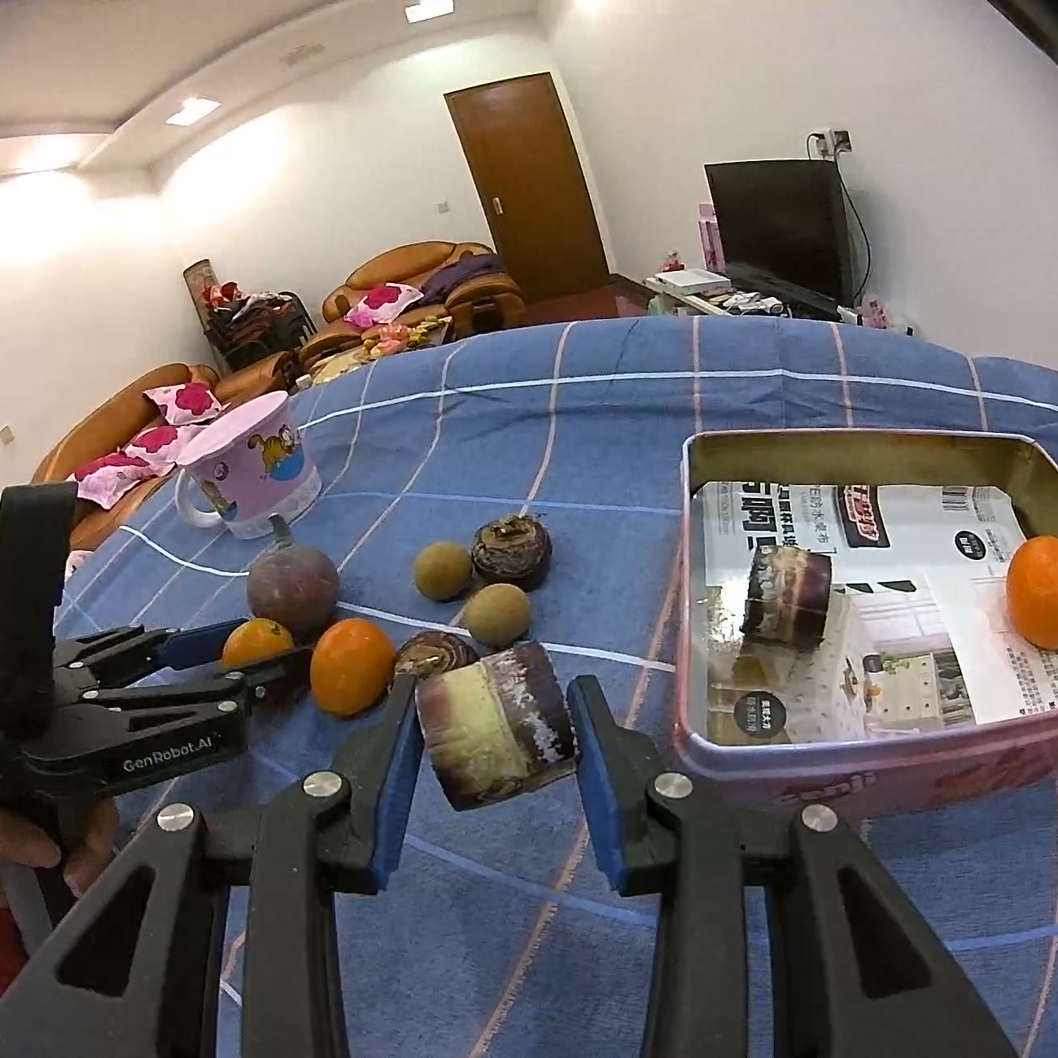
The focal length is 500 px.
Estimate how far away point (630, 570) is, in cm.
22.0
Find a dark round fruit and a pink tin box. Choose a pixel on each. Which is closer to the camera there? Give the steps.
Dark round fruit: pixel (511, 548), depth ≈ 22.4 cm
Pink tin box: pixel (792, 769), depth ≈ 9.6 cm
Comparison: 9.6 < 22.4
Answer: pink tin box
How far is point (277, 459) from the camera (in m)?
0.332
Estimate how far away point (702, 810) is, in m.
0.066
